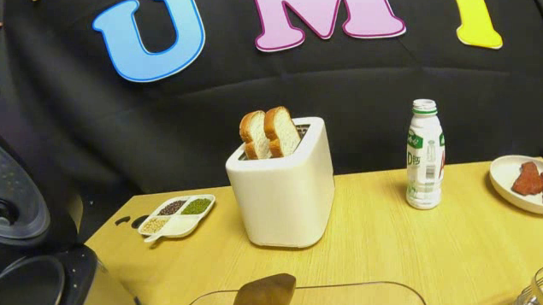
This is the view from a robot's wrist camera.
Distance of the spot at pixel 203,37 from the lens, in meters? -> 0.611 m
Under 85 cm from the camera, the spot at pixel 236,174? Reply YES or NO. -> YES
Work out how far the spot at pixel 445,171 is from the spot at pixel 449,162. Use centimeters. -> 16.7 cm
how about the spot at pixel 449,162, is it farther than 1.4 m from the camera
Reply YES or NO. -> NO
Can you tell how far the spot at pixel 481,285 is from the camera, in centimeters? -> 22.8 cm
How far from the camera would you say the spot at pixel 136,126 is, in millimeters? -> 692 mm
